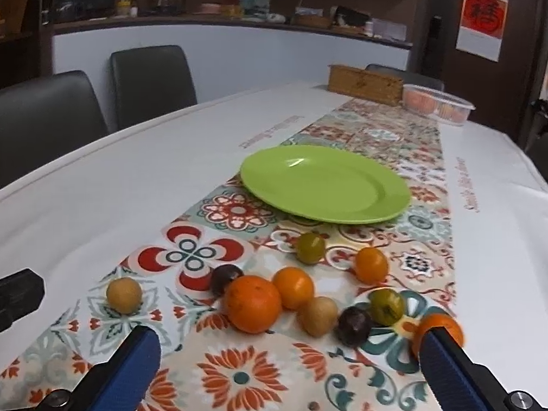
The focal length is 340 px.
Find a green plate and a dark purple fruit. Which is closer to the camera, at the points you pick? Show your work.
Green plate: at (322, 183), depth ~ 43.9 cm
Dark purple fruit: at (225, 274), depth ~ 24.8 cm
Compare the depths: 24.8 < 43.9
Closer to the camera: dark purple fruit
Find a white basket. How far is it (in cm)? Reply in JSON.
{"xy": [440, 105], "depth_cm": 93.7}
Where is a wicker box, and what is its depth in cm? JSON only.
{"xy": [346, 81], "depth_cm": 107.6}
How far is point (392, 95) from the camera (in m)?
1.034
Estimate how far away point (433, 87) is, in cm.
125.2
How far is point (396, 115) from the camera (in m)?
0.927
